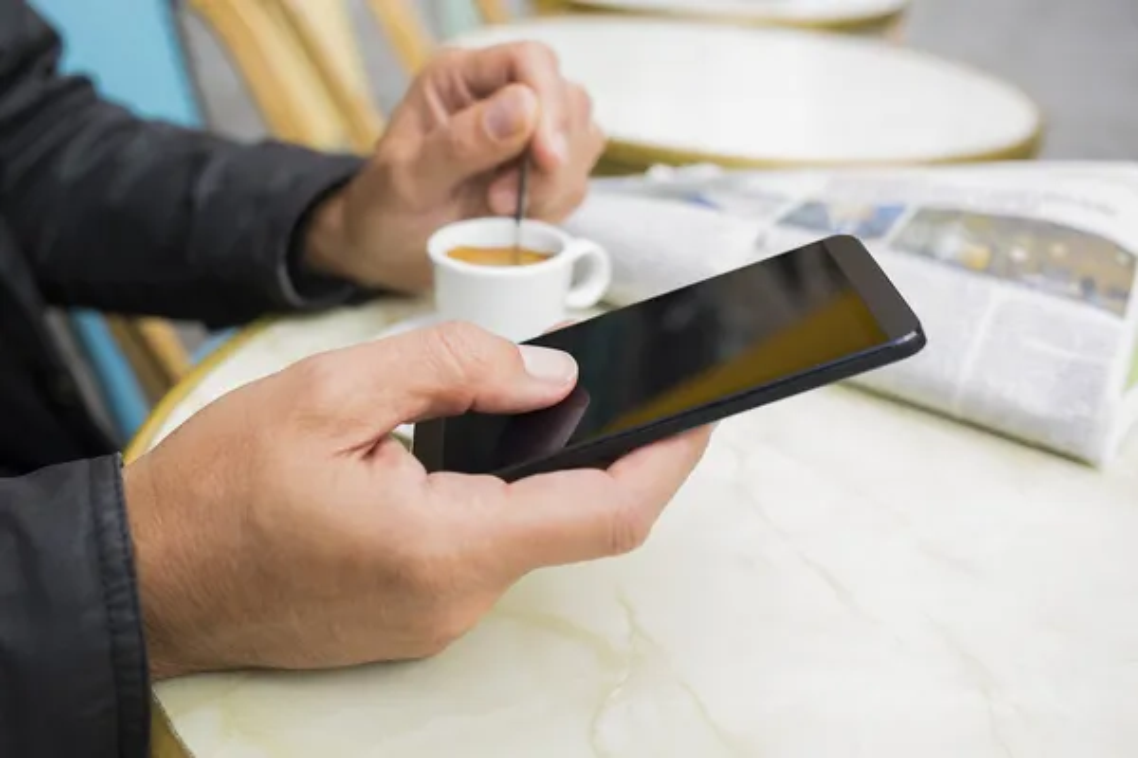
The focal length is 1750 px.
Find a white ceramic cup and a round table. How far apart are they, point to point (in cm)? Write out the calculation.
White ceramic cup: pixel (516, 283), depth: about 91.3 cm
Round table: pixel (776, 95), depth: about 148.4 cm
Offset across the image: about 27.9 cm
Depth offset = 148.4 - 91.3 = 57.1 cm
Straight-line distance = sqrt(offset across the image^2 + depth offset^2) = sqrt(27.9^2 + 57.1^2) = 63.6 cm
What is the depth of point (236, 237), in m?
1.034
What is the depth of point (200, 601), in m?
0.739
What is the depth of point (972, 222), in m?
0.986
